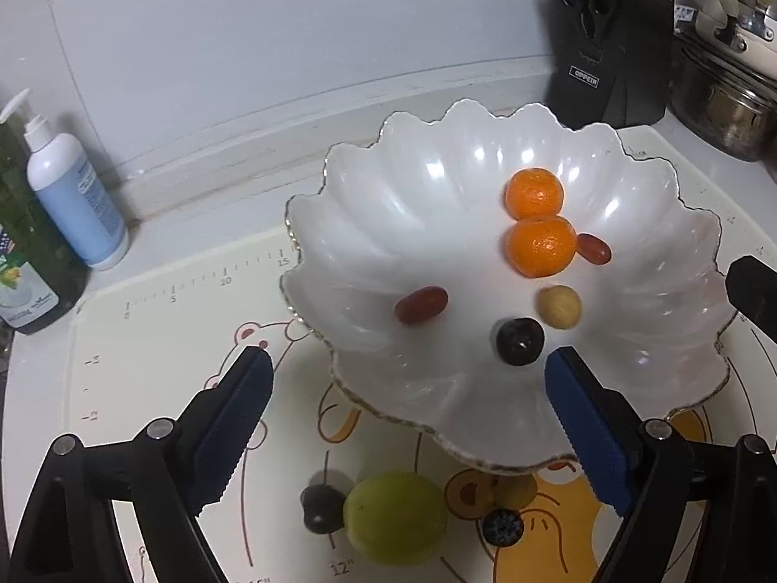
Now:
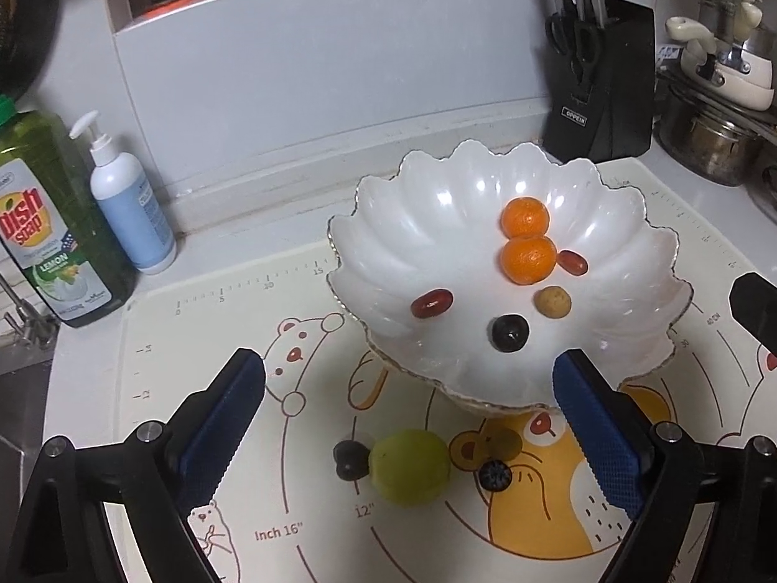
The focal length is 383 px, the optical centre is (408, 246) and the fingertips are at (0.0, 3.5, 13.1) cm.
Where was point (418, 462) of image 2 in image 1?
[405, 513]
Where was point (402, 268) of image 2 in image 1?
[383, 259]
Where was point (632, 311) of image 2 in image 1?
[671, 311]
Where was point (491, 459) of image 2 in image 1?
[498, 508]
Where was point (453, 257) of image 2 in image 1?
[448, 244]
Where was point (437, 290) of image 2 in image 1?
[427, 288]
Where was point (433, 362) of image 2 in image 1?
[421, 387]
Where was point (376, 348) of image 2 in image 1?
[338, 379]
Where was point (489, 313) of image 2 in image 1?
[493, 316]
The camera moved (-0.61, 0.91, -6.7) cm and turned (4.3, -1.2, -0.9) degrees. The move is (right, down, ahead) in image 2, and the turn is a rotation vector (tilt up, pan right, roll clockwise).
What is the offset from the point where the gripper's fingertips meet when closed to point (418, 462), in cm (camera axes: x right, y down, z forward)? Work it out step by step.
Same point in image 1: (405, 513)
Lens distortion: too large to triangulate
Depth ≈ 18.8 cm
Right of the camera ≈ 0.6 cm
Down from the camera ≈ 11.9 cm
From the fingertips = (right, down, depth) - fingertips = (0.6, 11.9, 18.8) - (0.0, 3.5, 13.1) = (0.6, 8.4, 5.7) cm
If I closed now, would that point be between the fingertips? no
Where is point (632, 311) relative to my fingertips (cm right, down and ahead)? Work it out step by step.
Same point in image 1: (671, 311)
Lens distortion: too large to triangulate
Depth ≈ 27.3 cm
Right of the camera ≈ 18.4 cm
Down from the camera ≈ 5.3 cm
From the fingertips = (right, down, depth) - fingertips = (18.4, 5.3, 27.3) - (0.0, 3.5, 13.1) = (18.4, 1.8, 14.2) cm
If I closed now, would that point be between the fingertips? no
